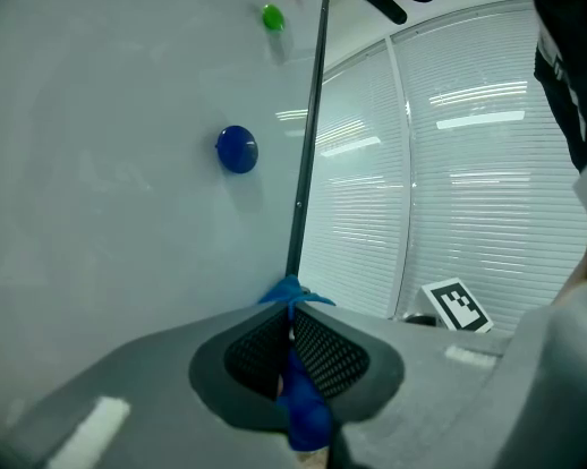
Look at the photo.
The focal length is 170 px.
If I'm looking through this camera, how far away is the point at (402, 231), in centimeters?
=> 55.7cm
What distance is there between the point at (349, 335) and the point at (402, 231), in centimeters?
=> 61.4cm
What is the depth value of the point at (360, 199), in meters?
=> 0.702m
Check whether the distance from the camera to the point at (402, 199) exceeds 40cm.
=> Yes
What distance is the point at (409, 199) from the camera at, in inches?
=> 21.3in
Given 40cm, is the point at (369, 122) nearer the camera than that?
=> No
